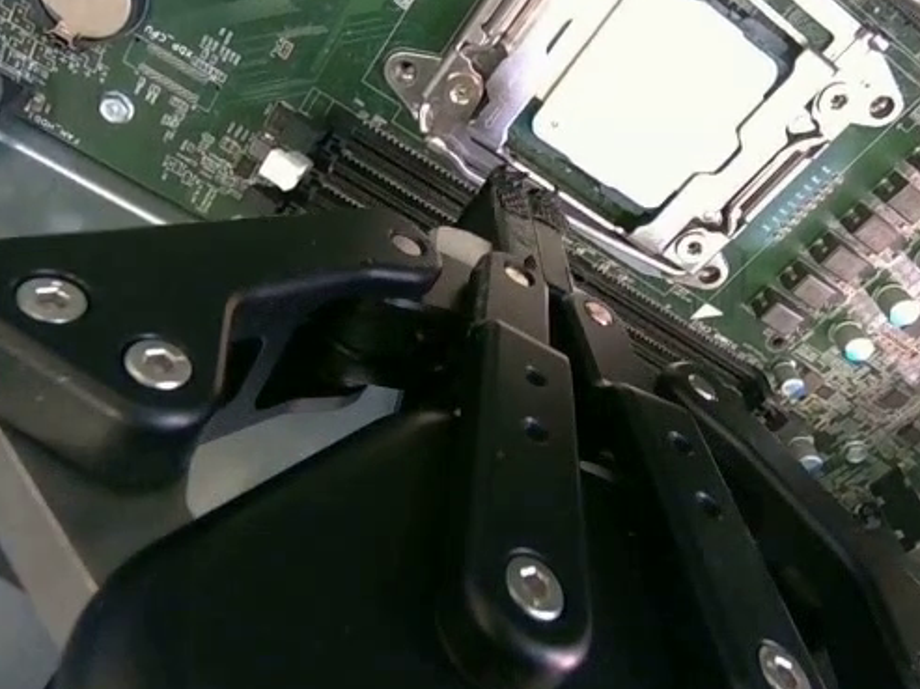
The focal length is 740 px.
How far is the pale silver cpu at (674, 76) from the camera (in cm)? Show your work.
Physical span ≈ 4.3 cm
Opposite edges: (597, 179), (721, 16)
Span in pixels = √((721 − 597)² + (179 − 16)²) = 205 px
Depth = focal length × physical span / span in pixels = 740 × 4.3 / 205 = 15.5 cm
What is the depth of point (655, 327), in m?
0.201
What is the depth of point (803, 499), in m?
0.099
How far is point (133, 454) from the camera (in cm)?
6.7
